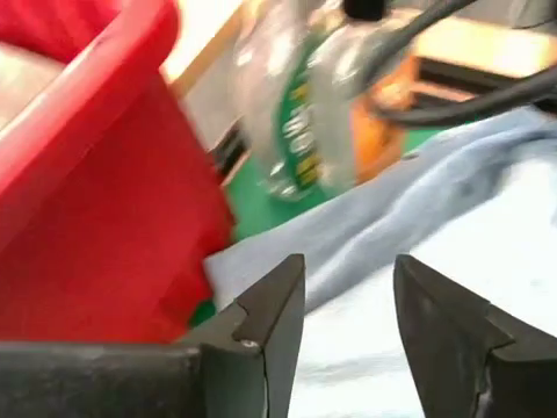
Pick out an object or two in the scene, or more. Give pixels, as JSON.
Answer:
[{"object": "red basket", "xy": [76, 174]}]

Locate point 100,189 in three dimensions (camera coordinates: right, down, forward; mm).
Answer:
(-76, -8, 167)

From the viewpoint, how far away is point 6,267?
139 millimetres

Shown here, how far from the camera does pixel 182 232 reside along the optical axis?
238 millimetres

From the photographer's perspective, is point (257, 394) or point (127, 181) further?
point (127, 181)

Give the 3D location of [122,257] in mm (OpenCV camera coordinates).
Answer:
(-77, 24, 193)

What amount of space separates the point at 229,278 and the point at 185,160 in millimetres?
103

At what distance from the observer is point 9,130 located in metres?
0.128

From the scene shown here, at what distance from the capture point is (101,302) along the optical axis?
0.188 m

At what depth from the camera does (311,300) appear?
0.277 m

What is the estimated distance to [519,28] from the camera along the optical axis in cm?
44.0

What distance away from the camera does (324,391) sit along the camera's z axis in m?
0.257

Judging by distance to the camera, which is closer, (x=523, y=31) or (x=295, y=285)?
(x=295, y=285)

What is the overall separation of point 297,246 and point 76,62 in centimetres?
18.5

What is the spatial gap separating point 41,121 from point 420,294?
0.417 ft

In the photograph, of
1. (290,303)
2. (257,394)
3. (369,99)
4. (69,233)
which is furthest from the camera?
(369,99)

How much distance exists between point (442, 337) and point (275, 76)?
0.221 metres

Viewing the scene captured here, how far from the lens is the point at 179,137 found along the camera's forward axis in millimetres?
209
